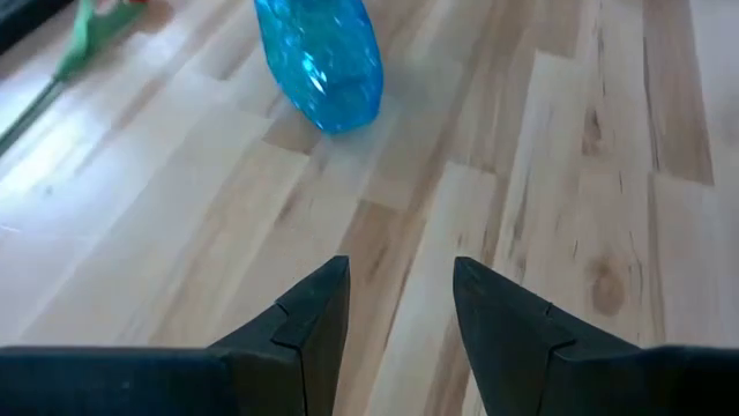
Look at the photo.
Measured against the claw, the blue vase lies left.
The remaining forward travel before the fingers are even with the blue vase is 149 millimeters.
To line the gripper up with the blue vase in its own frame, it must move 65 millimeters up.
